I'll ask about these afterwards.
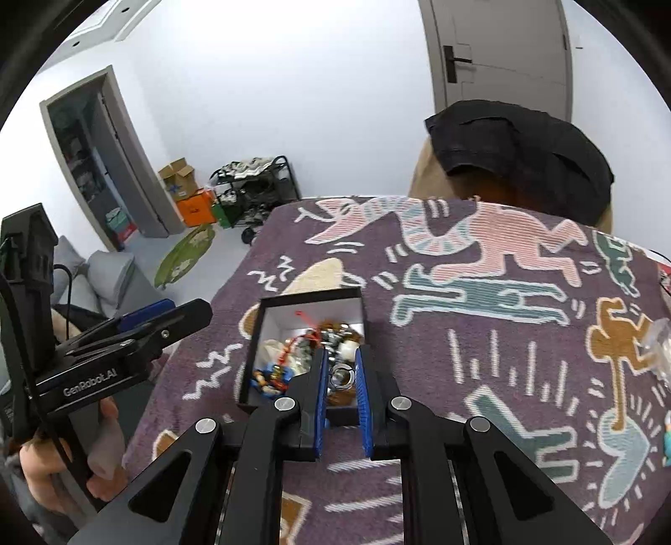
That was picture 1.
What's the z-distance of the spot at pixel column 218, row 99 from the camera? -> 134 centimetres
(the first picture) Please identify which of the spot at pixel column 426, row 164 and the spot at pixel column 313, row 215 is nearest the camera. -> the spot at pixel column 313, row 215
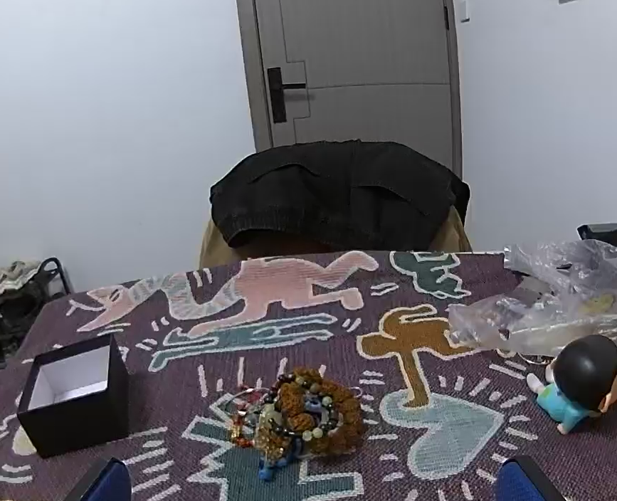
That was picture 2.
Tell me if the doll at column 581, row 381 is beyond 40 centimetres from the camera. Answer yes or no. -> no
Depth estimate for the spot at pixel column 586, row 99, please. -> 92 centimetres
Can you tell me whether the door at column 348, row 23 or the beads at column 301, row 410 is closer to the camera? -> the beads
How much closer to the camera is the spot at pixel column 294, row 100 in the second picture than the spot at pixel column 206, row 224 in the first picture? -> 49 centimetres
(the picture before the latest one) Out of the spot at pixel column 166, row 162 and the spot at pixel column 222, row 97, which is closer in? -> the spot at pixel column 222, row 97
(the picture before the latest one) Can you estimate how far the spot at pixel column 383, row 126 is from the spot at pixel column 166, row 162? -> 204 centimetres
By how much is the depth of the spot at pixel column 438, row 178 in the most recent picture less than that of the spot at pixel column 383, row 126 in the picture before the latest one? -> 49 centimetres
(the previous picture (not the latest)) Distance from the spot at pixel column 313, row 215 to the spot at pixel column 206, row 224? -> 226 centimetres
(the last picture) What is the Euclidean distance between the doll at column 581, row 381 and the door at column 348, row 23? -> 171 centimetres
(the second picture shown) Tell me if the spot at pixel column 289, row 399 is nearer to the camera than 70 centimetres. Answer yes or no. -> yes
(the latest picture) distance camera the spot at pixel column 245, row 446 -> 35 centimetres
